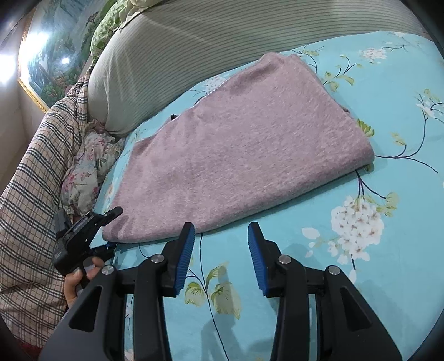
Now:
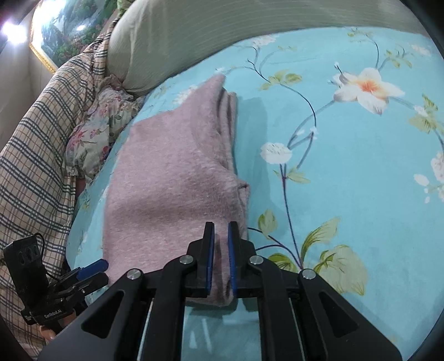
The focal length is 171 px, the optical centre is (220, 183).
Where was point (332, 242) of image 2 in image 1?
[222, 279]
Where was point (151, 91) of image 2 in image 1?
[130, 134]
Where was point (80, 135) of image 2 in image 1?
[72, 178]
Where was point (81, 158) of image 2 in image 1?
[75, 198]
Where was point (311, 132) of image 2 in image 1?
hidden
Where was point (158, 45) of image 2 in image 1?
[128, 93]
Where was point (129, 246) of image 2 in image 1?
hidden
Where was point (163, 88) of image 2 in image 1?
[138, 133]
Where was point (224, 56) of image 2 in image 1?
[182, 103]
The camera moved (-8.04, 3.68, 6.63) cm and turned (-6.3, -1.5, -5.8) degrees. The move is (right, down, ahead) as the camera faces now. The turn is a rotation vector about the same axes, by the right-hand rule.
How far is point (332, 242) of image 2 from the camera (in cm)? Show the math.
Same point in image 1: (222, 279)
Lens distortion: too large to triangulate
Depth by eye ≈ 9.5 cm
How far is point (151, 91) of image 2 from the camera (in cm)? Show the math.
Same point in image 1: (130, 134)
Lens distortion: too large to triangulate
Depth by eye ≈ 53.7 cm
